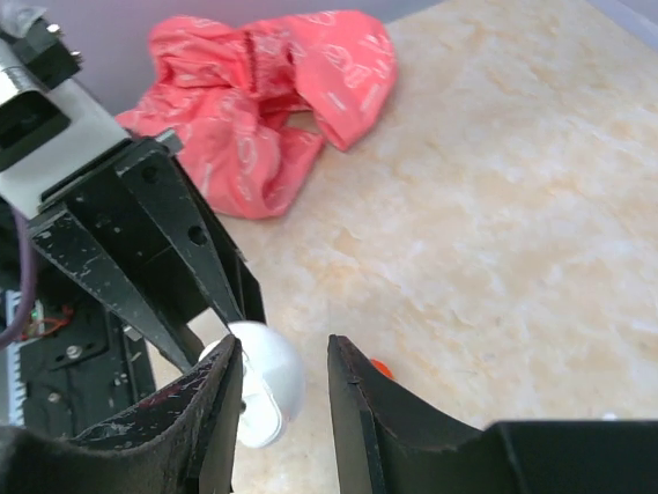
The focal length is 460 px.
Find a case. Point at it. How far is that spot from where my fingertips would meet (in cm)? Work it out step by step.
Where the fingertips would meet: at (288, 343), depth ≈ 14.9 cm
Case: at (273, 376), depth ≈ 17.3 cm
Forward = object depth − fingertip depth = 17.3 − 14.9 = 2.4 cm
Right of the fingertips ≈ -0.6 cm
Down from the fingertips ≈ 1.6 cm
Total distance = √(forward² + right² + down²) = √(2.4² + (-0.6)² + 1.6²) = 2.9 cm
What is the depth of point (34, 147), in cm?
18.5
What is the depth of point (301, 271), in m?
0.497
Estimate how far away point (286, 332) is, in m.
0.466
